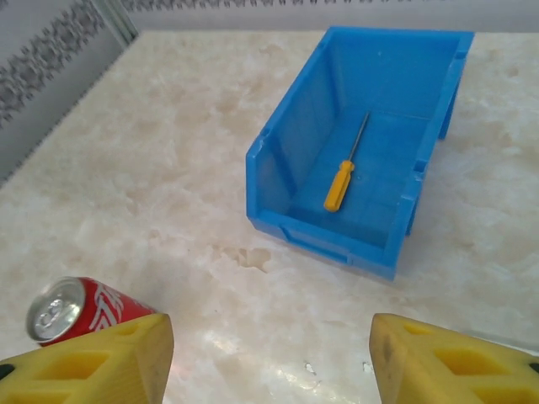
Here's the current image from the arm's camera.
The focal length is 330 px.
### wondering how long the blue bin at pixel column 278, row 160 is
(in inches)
9.8 in.

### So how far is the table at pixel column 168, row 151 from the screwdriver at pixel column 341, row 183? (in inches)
11.2 in.

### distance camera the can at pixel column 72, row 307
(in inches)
10.6 in.

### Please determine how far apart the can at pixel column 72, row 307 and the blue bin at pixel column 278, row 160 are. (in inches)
9.0 in.

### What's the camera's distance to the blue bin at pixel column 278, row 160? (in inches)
13.6 in.

